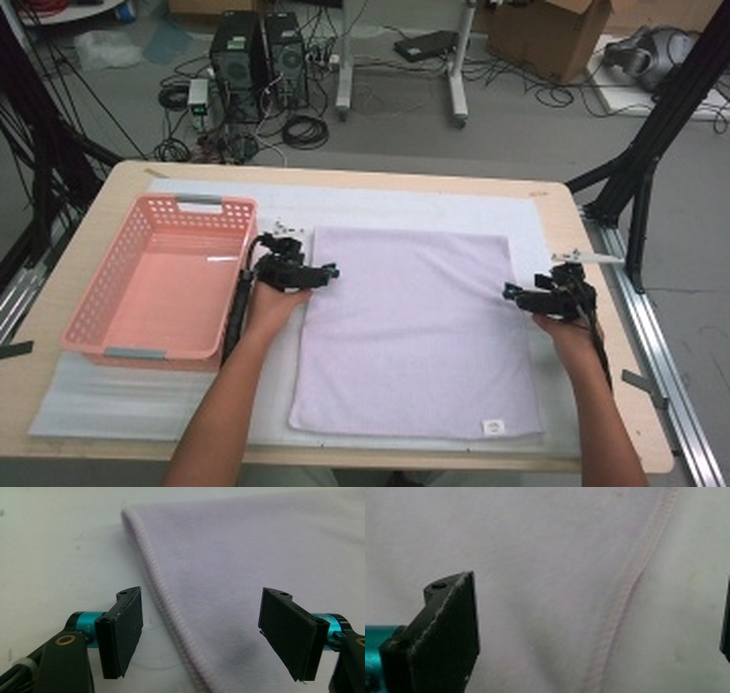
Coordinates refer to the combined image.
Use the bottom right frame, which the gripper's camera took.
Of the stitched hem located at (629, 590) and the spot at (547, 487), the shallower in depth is the stitched hem located at (629, 590).
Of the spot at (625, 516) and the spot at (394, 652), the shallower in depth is the spot at (394, 652).
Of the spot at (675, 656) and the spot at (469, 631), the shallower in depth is the spot at (469, 631).
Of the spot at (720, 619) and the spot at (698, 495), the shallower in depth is the spot at (720, 619).
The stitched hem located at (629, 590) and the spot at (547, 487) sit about 6.2 cm from each other.
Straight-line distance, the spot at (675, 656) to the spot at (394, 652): 8.6 cm.
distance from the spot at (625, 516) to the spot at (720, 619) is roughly 5.4 cm
